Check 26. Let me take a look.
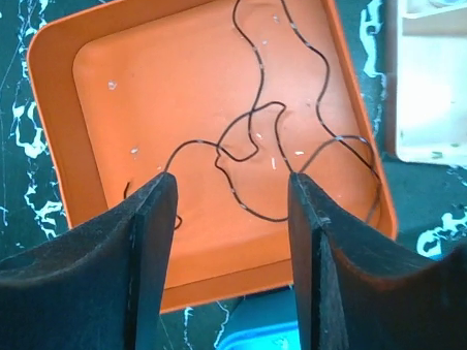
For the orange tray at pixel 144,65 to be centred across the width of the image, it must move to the right.
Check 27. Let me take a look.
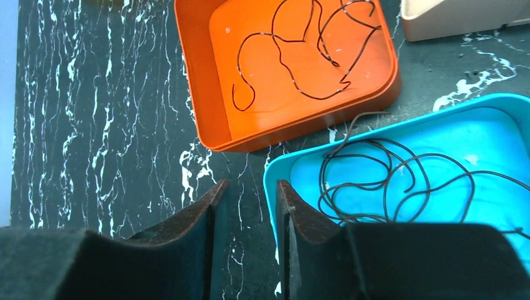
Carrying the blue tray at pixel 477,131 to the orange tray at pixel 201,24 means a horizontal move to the left in the frame.
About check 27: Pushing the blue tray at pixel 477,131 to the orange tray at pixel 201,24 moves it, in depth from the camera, farther
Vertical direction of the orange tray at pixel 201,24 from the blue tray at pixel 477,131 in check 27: up
